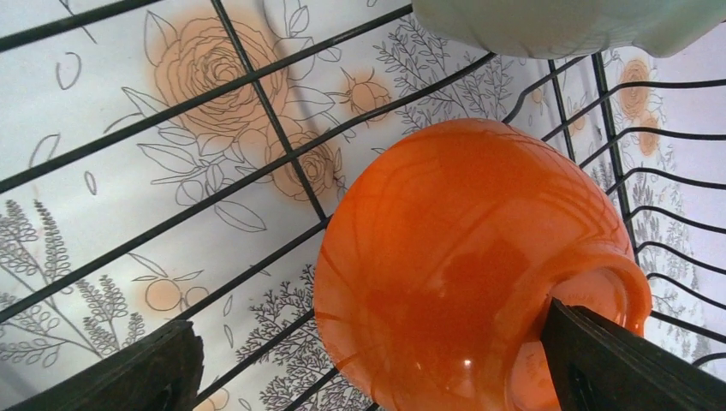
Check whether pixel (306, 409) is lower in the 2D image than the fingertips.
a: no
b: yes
b

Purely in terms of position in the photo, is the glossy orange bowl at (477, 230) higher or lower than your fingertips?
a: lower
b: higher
b

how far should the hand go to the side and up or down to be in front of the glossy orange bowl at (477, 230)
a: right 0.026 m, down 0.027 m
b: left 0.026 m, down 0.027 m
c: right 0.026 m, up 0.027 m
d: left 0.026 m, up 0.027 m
c

